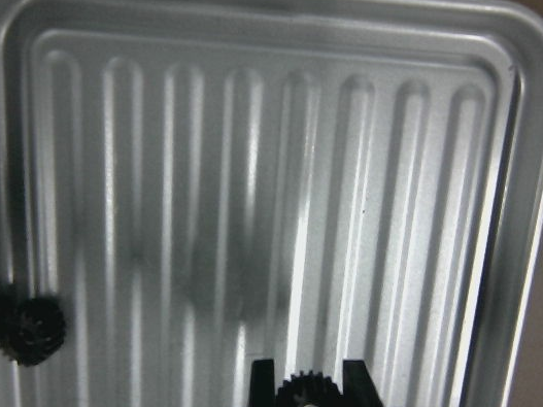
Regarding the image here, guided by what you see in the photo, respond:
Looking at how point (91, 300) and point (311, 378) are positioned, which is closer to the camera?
point (311, 378)

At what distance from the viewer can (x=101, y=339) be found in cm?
18.0

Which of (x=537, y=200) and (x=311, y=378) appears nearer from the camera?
(x=311, y=378)

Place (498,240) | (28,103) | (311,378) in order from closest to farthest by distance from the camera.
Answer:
(311,378), (28,103), (498,240)

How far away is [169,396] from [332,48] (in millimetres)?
144

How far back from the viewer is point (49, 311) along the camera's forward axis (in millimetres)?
171

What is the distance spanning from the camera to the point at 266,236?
177 millimetres

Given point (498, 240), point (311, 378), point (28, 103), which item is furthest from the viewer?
point (498, 240)

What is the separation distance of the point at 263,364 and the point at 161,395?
6.4cm

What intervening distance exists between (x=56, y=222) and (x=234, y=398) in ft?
0.313

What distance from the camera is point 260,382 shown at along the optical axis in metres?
0.133

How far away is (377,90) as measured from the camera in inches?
6.68

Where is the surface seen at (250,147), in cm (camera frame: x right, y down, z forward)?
(-0.7, -2.0, 17.0)

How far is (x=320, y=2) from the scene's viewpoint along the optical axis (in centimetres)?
15.8

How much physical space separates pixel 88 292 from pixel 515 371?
176mm

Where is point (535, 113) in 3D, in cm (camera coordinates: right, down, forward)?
(9.5, -3.2, 17.2)

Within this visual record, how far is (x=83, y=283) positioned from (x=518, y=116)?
170 mm

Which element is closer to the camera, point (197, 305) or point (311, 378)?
point (311, 378)

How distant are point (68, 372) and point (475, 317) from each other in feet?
0.525

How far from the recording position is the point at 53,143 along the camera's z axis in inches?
6.51

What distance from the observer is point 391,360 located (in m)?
0.190

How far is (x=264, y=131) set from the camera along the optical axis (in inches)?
6.68

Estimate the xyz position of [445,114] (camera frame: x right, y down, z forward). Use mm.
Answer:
(63, -32, 173)
